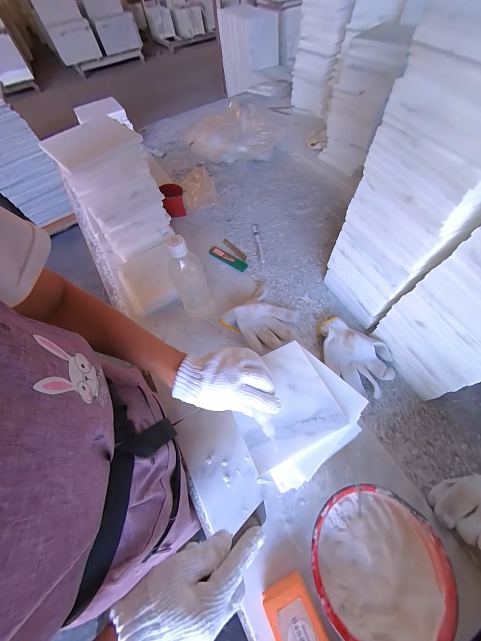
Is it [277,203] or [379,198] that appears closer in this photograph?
[379,198]

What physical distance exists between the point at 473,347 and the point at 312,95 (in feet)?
3.782

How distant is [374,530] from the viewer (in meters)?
0.324

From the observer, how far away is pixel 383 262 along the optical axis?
0.391 metres

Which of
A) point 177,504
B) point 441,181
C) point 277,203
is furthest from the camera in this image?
point 277,203

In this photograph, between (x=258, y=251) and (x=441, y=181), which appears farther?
(x=258, y=251)

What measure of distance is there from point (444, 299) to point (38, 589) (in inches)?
19.24

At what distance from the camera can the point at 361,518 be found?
1.087 feet

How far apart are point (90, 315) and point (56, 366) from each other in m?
0.144

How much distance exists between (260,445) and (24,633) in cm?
25.6

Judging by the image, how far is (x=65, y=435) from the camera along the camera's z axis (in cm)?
17.2

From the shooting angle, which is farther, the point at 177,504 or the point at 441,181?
the point at 177,504

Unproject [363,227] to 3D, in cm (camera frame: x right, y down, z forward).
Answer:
(20.9, -15.8, 39.8)

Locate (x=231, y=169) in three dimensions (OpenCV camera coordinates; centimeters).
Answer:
(-3.3, -54.4, 84.5)

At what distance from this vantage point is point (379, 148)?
31.7 cm

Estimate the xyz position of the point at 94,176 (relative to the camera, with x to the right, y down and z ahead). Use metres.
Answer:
(-0.269, -0.266, 0.434)

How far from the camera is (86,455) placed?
0.656ft

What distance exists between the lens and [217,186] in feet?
2.630

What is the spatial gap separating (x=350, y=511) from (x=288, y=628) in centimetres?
15.2

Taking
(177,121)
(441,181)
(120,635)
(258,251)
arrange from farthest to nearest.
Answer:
(177,121)
(258,251)
(441,181)
(120,635)

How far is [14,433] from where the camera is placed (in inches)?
5.59

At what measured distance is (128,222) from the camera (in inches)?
21.67

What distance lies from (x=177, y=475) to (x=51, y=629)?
6.66 inches
